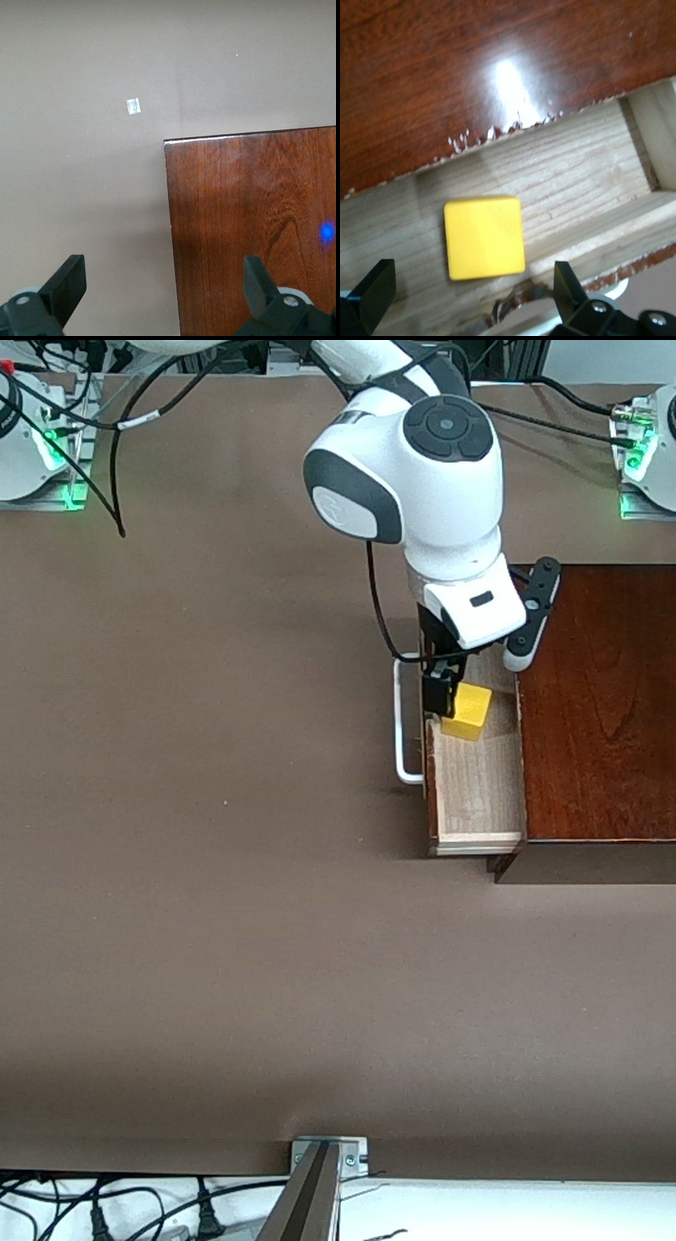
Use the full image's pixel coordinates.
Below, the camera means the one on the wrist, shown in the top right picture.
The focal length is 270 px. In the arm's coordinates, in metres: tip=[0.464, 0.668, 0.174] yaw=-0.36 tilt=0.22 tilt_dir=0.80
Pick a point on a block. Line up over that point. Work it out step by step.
Block: pixel (483, 236)
Spot straight below the gripper: (477, 263)
Offset right in the picture ≈ 0.004 m
Offset up in the picture ≈ 0.017 m
Picture right, in the arm's axes = (cos(yaw), sin(yaw)) = (cos(-0.36), sin(-0.36)) = (0.936, -0.352)
Picture up, in the arm's axes = (-sin(yaw), cos(yaw)) = (0.352, 0.936)
Move = offset right × picture right + offset up × picture up = 0.004 × (0.936, -0.352) + 0.017 × (0.352, 0.936) = (0.010, 0.015) m
New position = tip + move = (0.464, 0.668) + (0.010, 0.015) = (0.474, 0.683) m
Length of the move = √(0.010² + 0.015²) = 0.018 m
Lined up already (within 0.02 m)? 0.018 < 0.02, so yes
